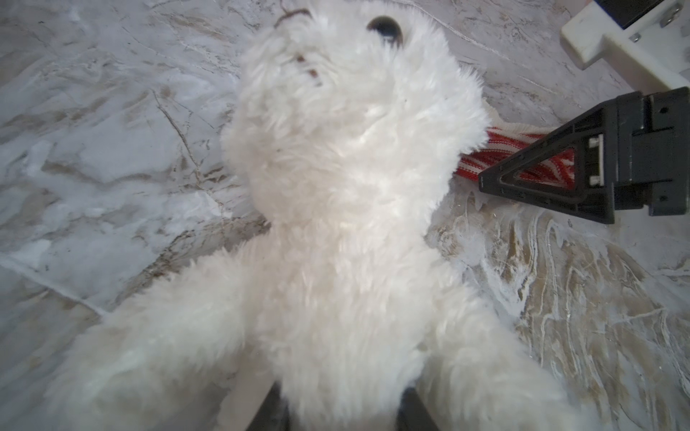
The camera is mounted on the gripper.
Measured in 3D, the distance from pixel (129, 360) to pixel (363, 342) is 0.074 meters.
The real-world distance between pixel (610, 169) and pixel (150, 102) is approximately 0.343 meters.
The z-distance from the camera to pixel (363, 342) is 0.070 meters.
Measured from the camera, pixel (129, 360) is 0.076 meters away.
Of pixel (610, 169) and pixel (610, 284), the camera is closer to pixel (610, 169).
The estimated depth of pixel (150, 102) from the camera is 0.218 meters.
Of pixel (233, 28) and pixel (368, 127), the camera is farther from pixel (233, 28).
